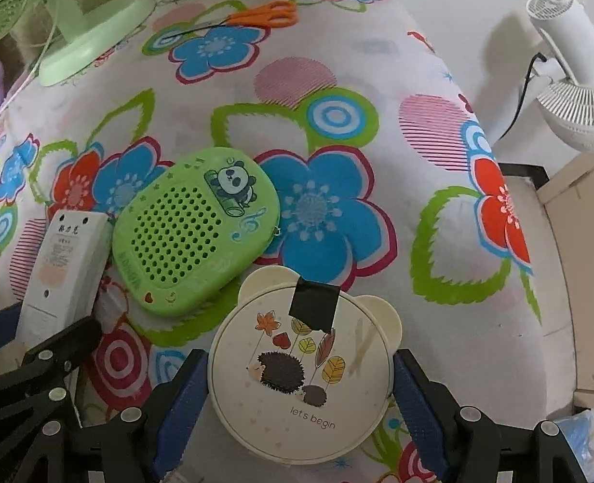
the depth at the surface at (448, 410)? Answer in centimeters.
approx. 6.9 centimetres

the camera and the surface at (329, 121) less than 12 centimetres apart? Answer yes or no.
no

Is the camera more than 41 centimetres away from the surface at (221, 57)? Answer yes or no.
no

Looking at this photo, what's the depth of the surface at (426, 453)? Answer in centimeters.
approx. 6.4 centimetres

